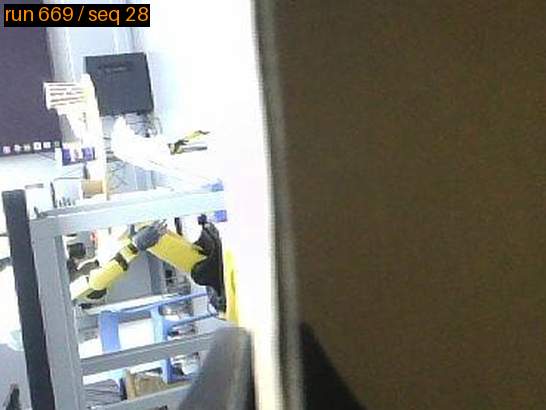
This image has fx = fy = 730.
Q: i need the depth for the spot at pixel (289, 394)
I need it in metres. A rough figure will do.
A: 0.1
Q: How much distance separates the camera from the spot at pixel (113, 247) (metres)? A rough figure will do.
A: 4.8
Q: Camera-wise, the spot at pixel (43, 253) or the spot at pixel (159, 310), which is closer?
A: spot at pixel (43, 253)
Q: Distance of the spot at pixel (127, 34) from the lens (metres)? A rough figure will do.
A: 6.3
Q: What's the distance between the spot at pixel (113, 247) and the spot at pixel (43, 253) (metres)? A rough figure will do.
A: 2.8
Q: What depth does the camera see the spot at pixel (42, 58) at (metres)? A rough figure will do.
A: 6.0
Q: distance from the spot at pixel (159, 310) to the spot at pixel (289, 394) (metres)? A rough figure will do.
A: 6.3
